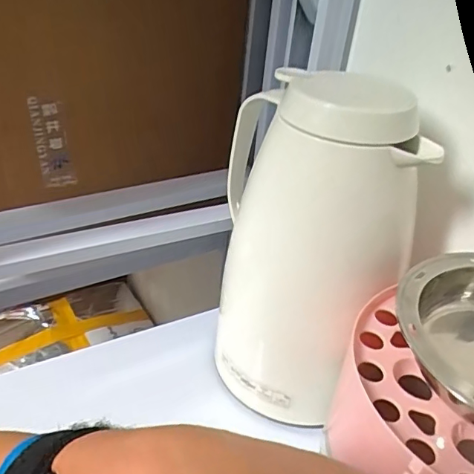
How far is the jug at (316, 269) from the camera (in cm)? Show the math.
Edges: (363, 74), (253, 411)
Real size ≈ 28.5 cm
Size in pixels = √((363 - 253)² + (411 - 74)²) = 354 px
Focal length ≈ 500 px
Depth = focal length · real size / size in pixels = 500 · 28.5 / 354 = 40.3 cm
